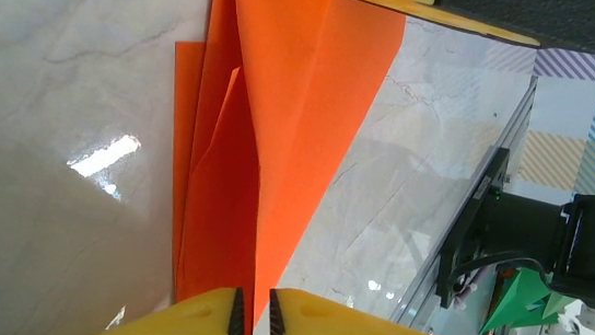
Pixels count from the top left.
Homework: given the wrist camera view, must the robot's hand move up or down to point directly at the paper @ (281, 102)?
up
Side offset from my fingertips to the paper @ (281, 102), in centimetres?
right by 0.7 centimetres
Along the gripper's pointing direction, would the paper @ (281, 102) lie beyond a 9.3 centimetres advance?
no
